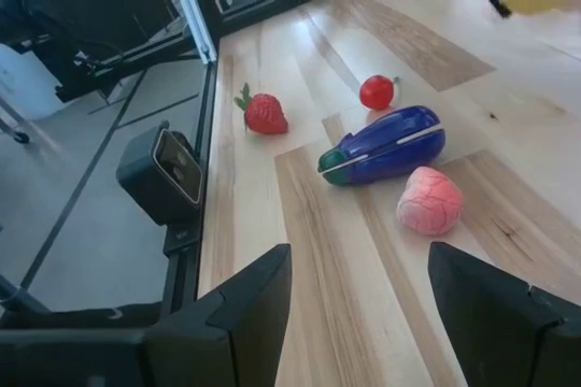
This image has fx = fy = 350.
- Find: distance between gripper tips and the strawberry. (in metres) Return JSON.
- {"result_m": 0.192}
